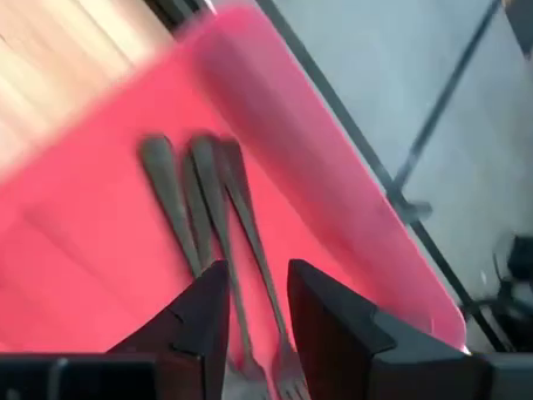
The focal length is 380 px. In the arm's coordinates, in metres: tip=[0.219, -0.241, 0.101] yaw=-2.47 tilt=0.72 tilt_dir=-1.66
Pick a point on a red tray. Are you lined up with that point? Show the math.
Red tray: at (50, 270)
Spot straight below the gripper: (140, 267)
Error right in the picture ≈ -0.045 m
Error up in the picture ≈ -0.002 m
Picture right, in the arm's axes = (cos(yaw), sin(yaw)) = (cos(-2.47), sin(-2.47)) = (-0.783, -0.622)
Picture up, in the arm's axes = (-sin(yaw), cos(yaw)) = (0.622, -0.783)
Move = error right × picture right + error up × picture up = -0.045 × (-0.783, -0.622) + (-0.002) × (0.622, -0.783) = (0.034, 0.030) m
Target = tip + move = (0.219, -0.241) + (0.034, 0.030) = (0.253, -0.211) m
Length of the move = √(0.034² + 0.030²) = 0.045 m
Lined up (within 0.02 m)? 0.045 ≥ 0.02, so no
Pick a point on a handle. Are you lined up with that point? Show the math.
Handle: at (155, 149)
Spot straight below the gripper: (140, 267)
Error right in the picture ≈ 0.005 m
Error up in the picture ≈ 0.064 m
Picture right, in the arm's axes = (cos(yaw), sin(yaw)) = (cos(-2.47), sin(-2.47)) = (-0.783, -0.622)
Picture up, in the arm's axes = (-sin(yaw), cos(yaw)) = (0.622, -0.783)
Move = error right × picture right + error up × picture up = 0.005 × (-0.783, -0.622) + 0.064 × (0.622, -0.783) = (0.036, -0.053) m
Target = tip + move = (0.219, -0.241) + (0.036, -0.053) = (0.255, -0.294) m
Length of the move = √(0.036² + (-0.053)²) = 0.064 m
Lined up (within 0.02 m)? 0.064 ≥ 0.02, so no
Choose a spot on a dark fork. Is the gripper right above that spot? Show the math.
Dark fork: at (288, 375)
Spot straight below the gripper: (140, 267)
Error right in the picture ≈ 0.100 m
Error up in the picture ≈ -0.070 m
Picture right, in the arm's axes = (cos(yaw), sin(yaw)) = (cos(-2.47), sin(-2.47)) = (-0.783, -0.622)
Picture up, in the arm's axes = (-sin(yaw), cos(yaw)) = (0.622, -0.783)
Move = error right × picture right + error up × picture up = 0.100 × (-0.783, -0.622) + (-0.070) × (0.622, -0.783) = (-0.122, -0.007) m
Target = tip + move = (0.219, -0.241) + (-0.122, -0.007) = (0.097, -0.248) m
Length of the move = √((-0.122)² + (-0.007)²) = 0.122 m
Lined up (within 0.02 m)? 0.122 ≥ 0.02, so no
